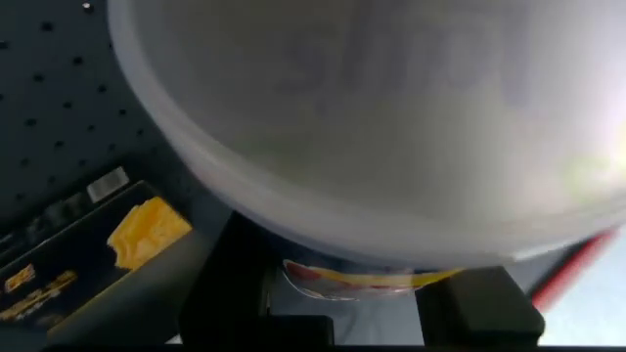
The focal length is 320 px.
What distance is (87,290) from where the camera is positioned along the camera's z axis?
0.297m

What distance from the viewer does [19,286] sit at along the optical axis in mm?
242

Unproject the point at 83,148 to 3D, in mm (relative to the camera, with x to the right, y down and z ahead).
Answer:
(-179, -24, 250)

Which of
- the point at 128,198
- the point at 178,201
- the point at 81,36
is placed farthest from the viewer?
the point at 178,201

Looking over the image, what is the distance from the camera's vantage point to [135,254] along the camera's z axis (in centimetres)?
30.8

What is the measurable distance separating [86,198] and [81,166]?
28 mm

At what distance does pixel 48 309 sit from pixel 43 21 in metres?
0.239

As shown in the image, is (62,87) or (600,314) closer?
(62,87)

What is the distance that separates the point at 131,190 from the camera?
25.6cm

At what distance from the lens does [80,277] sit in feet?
0.917

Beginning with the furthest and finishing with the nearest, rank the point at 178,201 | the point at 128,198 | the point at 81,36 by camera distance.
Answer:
the point at 178,201
the point at 128,198
the point at 81,36

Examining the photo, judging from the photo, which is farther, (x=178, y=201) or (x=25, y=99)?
(x=178, y=201)

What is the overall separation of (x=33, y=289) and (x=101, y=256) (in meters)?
0.049

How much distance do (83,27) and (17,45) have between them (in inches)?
1.40

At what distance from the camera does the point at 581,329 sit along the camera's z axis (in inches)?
10.82

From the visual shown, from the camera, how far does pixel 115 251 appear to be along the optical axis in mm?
287

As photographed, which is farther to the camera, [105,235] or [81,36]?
[105,235]

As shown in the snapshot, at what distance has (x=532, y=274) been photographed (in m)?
0.297

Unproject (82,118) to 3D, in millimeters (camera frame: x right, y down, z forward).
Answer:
(-168, -44, 234)

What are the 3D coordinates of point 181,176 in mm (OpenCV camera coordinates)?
(-136, -3, 334)

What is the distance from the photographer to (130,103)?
9.82 inches

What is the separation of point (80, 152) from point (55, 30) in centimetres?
9.4

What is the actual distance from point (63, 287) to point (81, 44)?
0.670 feet
